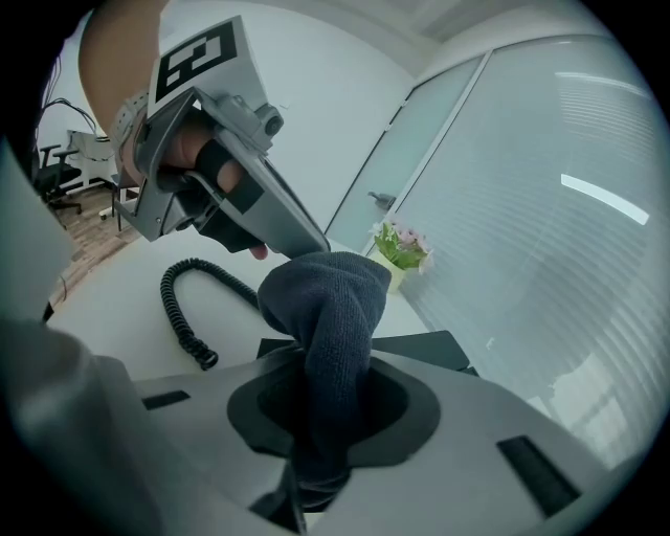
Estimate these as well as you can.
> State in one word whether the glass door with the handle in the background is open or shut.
shut
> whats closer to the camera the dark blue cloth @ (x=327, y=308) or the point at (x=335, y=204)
The dark blue cloth @ (x=327, y=308)
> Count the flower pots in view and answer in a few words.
one flower pot
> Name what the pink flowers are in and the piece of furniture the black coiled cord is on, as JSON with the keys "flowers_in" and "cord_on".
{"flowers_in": "pot", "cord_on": "table"}
